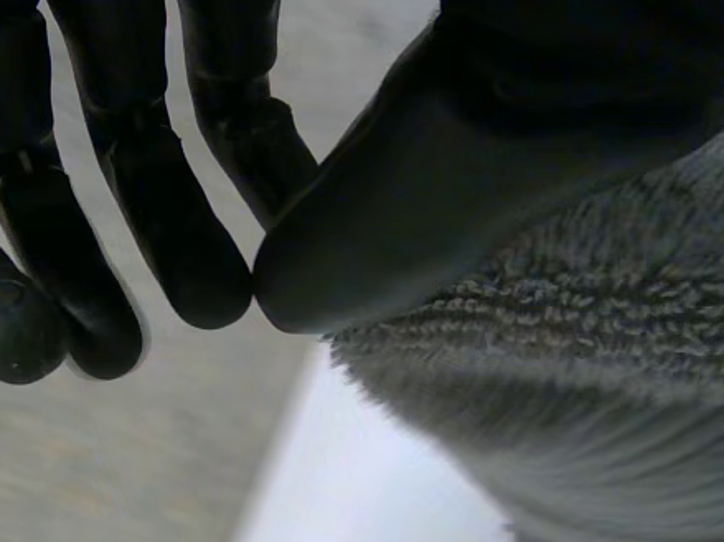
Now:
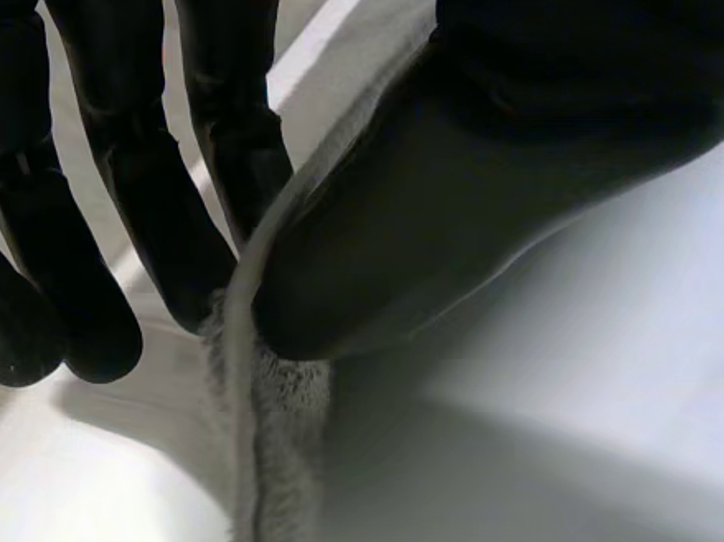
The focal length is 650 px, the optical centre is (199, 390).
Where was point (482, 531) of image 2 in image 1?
out of view
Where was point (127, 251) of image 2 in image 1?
[290, 416]
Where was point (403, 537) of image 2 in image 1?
out of view
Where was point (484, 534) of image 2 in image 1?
out of view
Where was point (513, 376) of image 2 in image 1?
out of view
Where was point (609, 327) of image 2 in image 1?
out of view
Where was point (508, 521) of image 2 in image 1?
out of view
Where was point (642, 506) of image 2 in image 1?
out of view
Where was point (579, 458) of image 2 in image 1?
out of view
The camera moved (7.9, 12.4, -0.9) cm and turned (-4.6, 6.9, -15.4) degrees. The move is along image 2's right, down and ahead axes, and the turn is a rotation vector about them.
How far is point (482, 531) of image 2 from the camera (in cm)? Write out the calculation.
In image 1: out of view, so can't triangulate
Depth: about 15.3 cm
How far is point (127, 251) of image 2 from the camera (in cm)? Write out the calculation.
In image 1: (290, 416)
Lens distortion: small
With the camera's turn undone = (290, 416) rotated by (4.6, -6.9, 15.4) degrees = (209, 377)
Shift in y = 377 - 251 = 126 px
Pixels from centre = 377 - 390 = -13 px
Depth = (focal length * move down - pixels from centre * move ahead) / shift = (650 * 12.4 - (-13) * (-0.9)) / 126 = (8060 - 11.7) / 126 = 8048.3 / 126 = 63.9 cm
